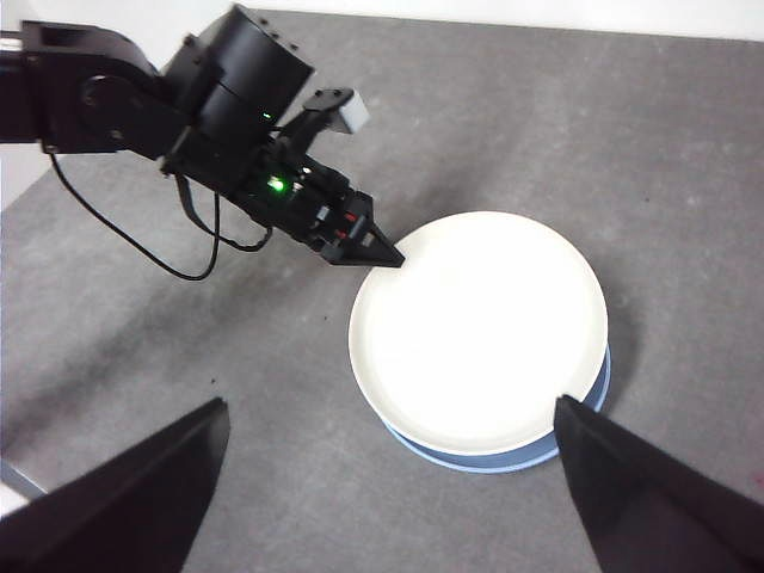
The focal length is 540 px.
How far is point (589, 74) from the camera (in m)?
0.67
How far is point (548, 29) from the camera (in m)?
0.74
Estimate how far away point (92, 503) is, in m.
0.08
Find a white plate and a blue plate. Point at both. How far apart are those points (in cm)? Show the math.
White plate: pixel (468, 339), depth ≈ 43.7 cm
Blue plate: pixel (527, 456), depth ≈ 39.6 cm
Gap across the image ≈ 8.9 cm
Depth gap = 43.7 - 39.6 = 4.1 cm
Distance = sqrt(gap across the image^2 + depth gap^2) = sqrt(8.9^2 + 4.1^2) = 9.8 cm
